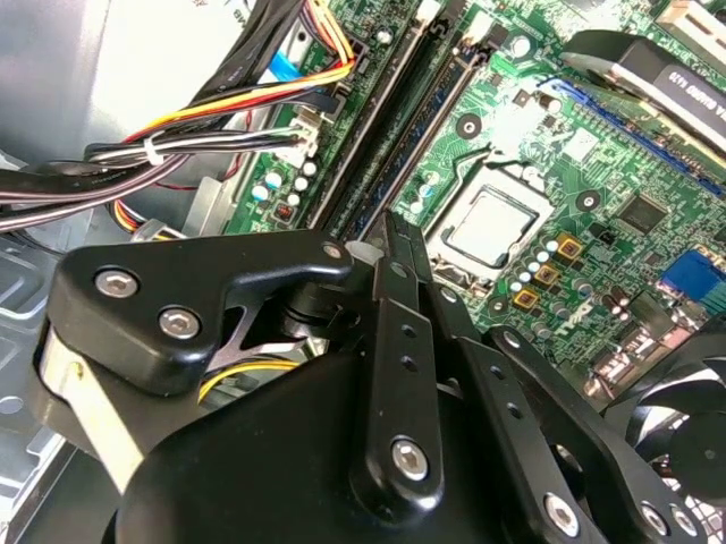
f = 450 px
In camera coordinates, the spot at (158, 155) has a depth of 16.1 cm.
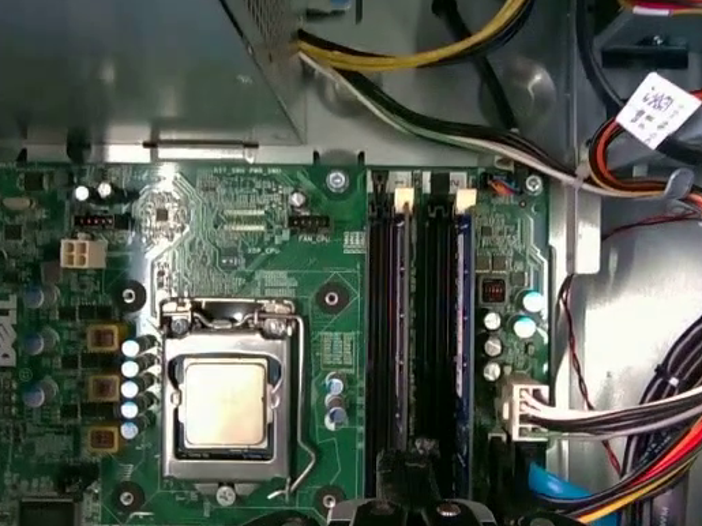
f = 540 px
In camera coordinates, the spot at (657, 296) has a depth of 21.2 cm.
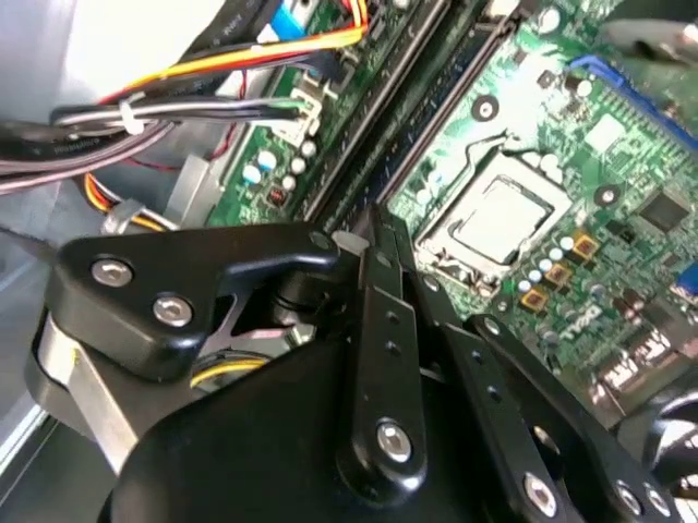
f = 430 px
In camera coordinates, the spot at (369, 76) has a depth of 17.4 cm.
